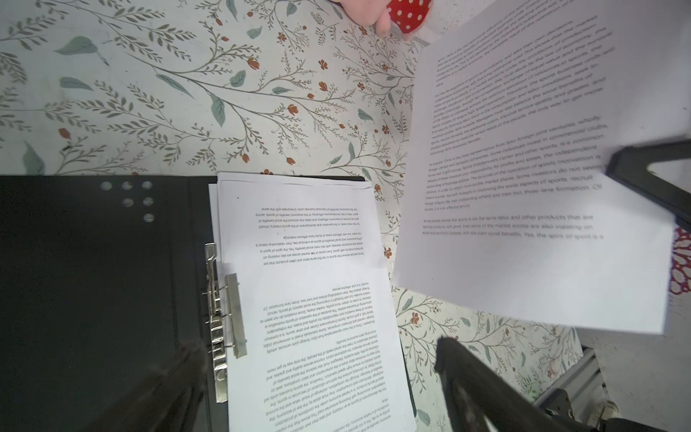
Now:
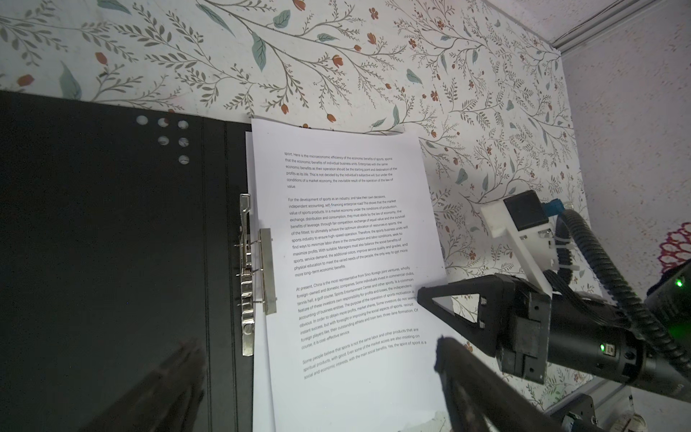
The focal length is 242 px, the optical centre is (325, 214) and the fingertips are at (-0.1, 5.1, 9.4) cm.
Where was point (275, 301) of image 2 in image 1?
[245, 344]
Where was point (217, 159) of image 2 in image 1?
[181, 213]
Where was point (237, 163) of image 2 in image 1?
[201, 216]
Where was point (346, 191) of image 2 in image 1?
[308, 228]
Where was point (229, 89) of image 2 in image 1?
[191, 146]
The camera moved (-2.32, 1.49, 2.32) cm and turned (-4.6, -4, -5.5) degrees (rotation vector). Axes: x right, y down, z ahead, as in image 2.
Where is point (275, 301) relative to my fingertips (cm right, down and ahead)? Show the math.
In image 1: (245, 344)
Lens distortion: small
Corrected for the turn = (245, 344) rotated by (4.6, 4, 5.5) degrees = (255, 311)
Disparity in x = 255 - 275 = -20 px
Pixels from centre = 255 - 325 = -70 px
Depth = (focal length · move right - pixels from centre · move ahead) / disparity = (242 · (-2.32) - (-70) · 2.32) / (-20) = (-561.44 - (-162.4)) / (-20) = -399.04 / (-20) = 20.0 cm
Right of the camera ≈ -4.1 cm
Down from the camera ≈ 6.7 cm
From the fingertips = (right, down, depth) - fingertips = (-4.1, 6.7, 20.0) - (-0.1, 5.1, 9.4) = (-4.0, 1.6, 10.6) cm
Is that point where the fingertips would close? no
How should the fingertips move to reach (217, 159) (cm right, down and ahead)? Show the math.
In image 1: (181, 213)
Lens distortion: small, but non-square pixels can throw off triangulation
Estimated depth ≈ 22.2 cm
Right of the camera ≈ -9.9 cm
Down from the camera ≈ -4.7 cm
From the fingertips = (right, down, depth) - fingertips = (-9.9, -4.7, 22.2) - (-0.1, 5.1, 9.4) = (-9.8, -9.8, 12.8) cm
Is that point where the fingertips would close? no
